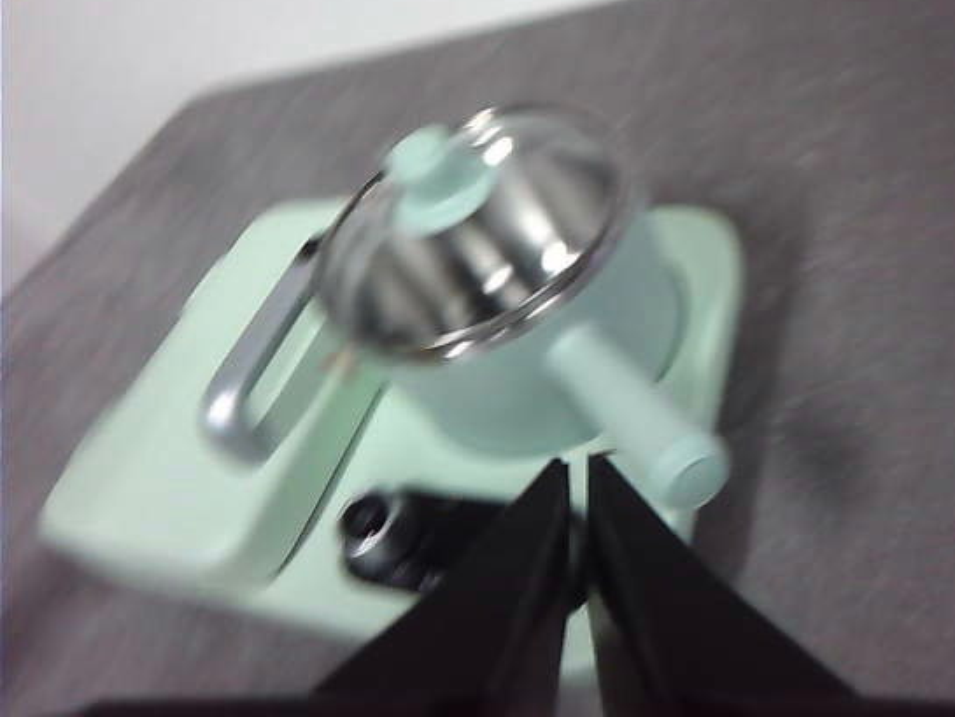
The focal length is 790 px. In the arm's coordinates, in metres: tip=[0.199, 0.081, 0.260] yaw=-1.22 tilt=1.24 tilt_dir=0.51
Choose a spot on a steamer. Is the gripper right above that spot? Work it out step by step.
Steamer: at (542, 358)
Going straight down, the gripper lands: below the picture
Offset right in the picture ≈ -0.066 m
Offset up in the picture ≈ 0.146 m
Picture right, in the arm's axes = (cos(yaw), sin(yaw)) = (cos(-1.22), sin(-1.22)) = (0.344, -0.939)
Picture up, in the arm's axes = (-sin(yaw), cos(yaw)) = (0.939, 0.344)
Move = offset right × picture right + offset up × picture up = -0.066 × (0.344, -0.939) + 0.146 × (0.939, 0.344) = (0.114, 0.112) m
New position = tip + move = (0.199, 0.081) + (0.114, 0.112) = (0.313, 0.193) m
Distance to move = √(0.114² + 0.112²) = 0.160 m
Lined up (within 0.02 m)? 0.160 ≥ 0.02, so no
